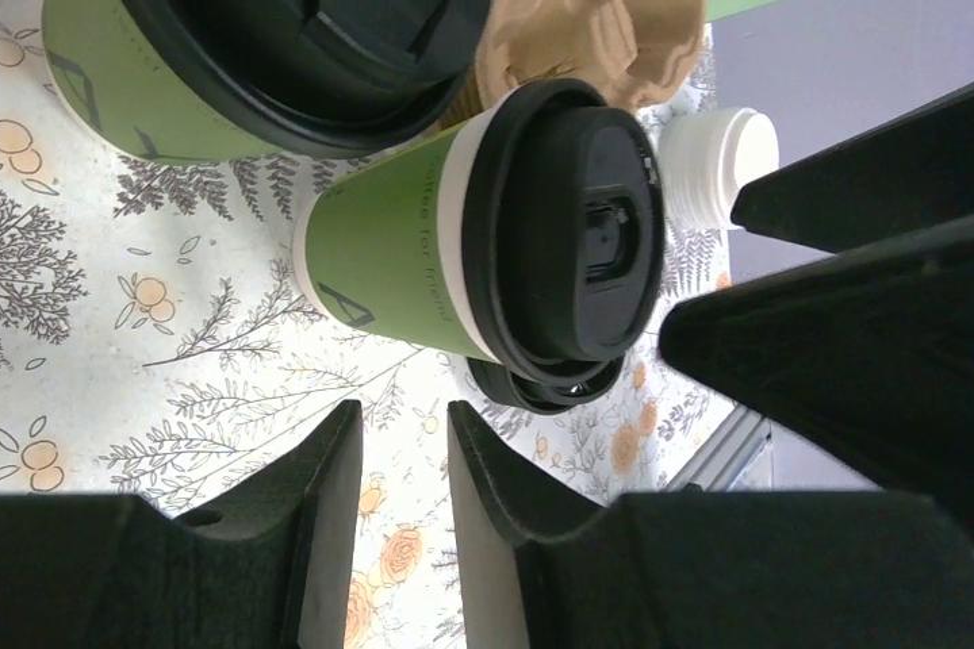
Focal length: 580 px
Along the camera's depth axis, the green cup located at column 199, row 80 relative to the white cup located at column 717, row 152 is closer.
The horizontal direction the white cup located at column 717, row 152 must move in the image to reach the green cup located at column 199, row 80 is left.
